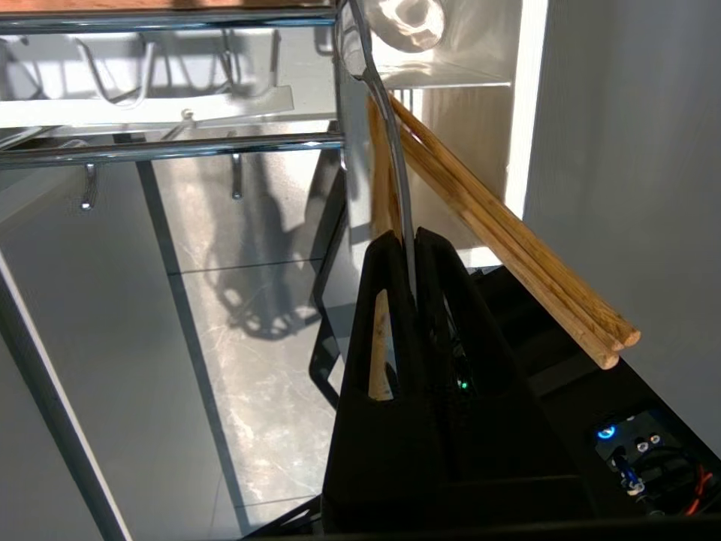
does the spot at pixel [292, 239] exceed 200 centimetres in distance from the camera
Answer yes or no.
No.
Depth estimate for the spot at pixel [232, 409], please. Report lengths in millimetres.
That's 989 millimetres.
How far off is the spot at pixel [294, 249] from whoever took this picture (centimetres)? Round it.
About 86 centimetres from the camera.
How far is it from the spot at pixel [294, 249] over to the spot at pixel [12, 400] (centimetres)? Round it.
Around 53 centimetres, point to point.
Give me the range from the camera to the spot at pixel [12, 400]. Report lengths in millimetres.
Looks like 368 millimetres.
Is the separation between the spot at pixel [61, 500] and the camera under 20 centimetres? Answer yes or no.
No.
